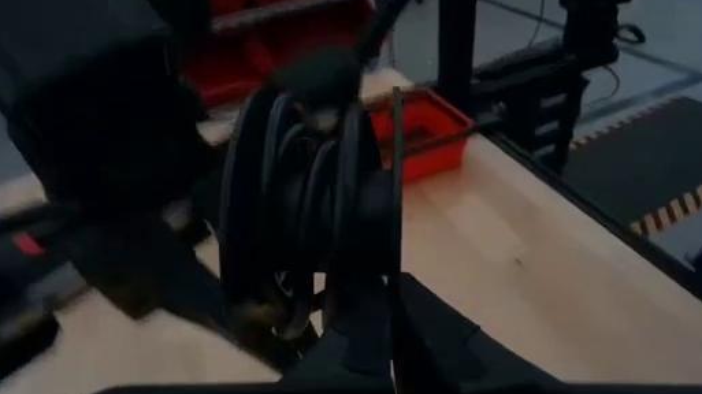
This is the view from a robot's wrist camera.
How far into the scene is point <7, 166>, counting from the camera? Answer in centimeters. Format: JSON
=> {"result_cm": 227.6}
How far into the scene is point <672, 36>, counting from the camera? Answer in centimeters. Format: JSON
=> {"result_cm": 249.5}
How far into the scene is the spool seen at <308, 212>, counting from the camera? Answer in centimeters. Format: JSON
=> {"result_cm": 10.9}
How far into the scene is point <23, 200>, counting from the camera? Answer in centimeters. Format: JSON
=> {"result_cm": 56.0}
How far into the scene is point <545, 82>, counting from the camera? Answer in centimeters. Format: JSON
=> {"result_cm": 62.9}
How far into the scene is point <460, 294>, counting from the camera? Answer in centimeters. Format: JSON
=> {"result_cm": 37.5}
